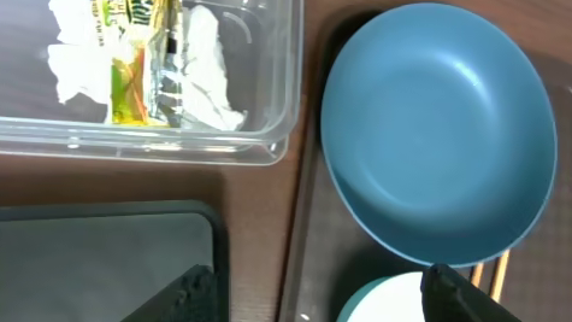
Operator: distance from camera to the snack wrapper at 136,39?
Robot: 24.9 centimetres
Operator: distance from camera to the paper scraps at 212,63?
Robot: 27.7 centimetres
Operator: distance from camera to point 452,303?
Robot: 7.1 centimetres
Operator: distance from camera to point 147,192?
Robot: 28.9 centimetres
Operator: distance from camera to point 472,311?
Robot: 6.7 centimetres
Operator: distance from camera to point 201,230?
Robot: 29.2 centimetres
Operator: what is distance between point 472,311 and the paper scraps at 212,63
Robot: 24.5 centimetres
